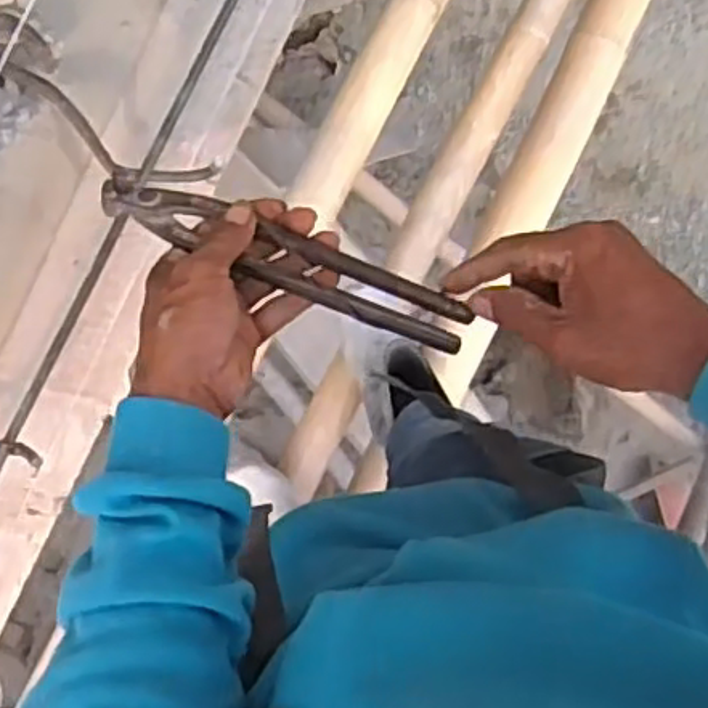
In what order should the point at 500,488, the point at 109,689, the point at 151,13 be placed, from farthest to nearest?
the point at 151,13 → the point at 500,488 → the point at 109,689

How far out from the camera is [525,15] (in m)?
1.368

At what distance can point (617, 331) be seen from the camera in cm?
44.7

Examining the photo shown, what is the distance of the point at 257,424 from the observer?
2771 mm

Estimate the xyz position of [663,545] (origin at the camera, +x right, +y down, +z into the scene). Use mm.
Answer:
(141, 86, 453)

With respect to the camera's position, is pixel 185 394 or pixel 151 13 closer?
pixel 185 394

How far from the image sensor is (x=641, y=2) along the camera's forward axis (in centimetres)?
138.1

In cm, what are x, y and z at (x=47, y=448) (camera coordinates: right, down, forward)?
(-21.7, 6.6, 67.1)

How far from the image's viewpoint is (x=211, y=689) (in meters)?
0.401

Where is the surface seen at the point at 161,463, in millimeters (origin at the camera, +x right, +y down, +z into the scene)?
(-88, 49, 436)

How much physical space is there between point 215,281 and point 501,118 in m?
0.967

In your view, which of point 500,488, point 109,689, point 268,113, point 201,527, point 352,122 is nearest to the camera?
point 109,689

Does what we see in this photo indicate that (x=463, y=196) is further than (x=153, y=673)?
Yes

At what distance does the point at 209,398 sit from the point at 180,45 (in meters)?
0.304

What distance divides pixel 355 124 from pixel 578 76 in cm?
34.3

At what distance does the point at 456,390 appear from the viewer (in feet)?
4.423

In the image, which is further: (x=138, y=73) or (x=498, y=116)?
(x=498, y=116)

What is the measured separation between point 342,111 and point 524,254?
90.0 centimetres

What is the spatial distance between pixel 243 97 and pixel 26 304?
217 mm

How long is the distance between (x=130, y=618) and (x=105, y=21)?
345 millimetres

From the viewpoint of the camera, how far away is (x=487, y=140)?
135.0cm

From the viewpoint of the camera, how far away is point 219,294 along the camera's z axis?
0.480 meters

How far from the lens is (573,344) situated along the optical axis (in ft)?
1.515
